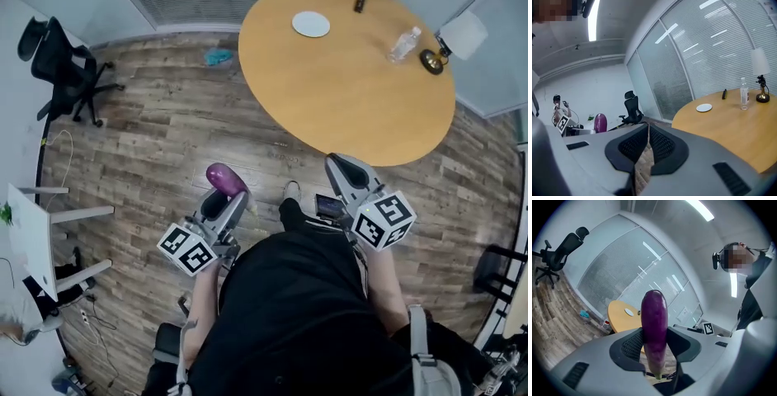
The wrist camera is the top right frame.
Q1. Do you think the spot at pixel (x=679, y=97) or the eggplant at (x=599, y=123) is closer to the camera?
A1. Closer: the eggplant at (x=599, y=123)

Q2. Is the spot at pixel (x=599, y=88) at a shallower depth than the spot at pixel (x=682, y=72)? Yes or no?
A2. No.

Q3. What's the range from the camera to the spot at pixel (x=634, y=51)?
A3. Close to 6.3 feet.

Q4. how far away is the spot at pixel (x=620, y=45) from the spot at pixel (x=634, y=51)
A4. Roughly 4.4 feet in a straight line.

Q5. The eggplant at (x=599, y=123) is how far from the spot at pixel (x=618, y=80)?
A5. 9.6 feet or so.

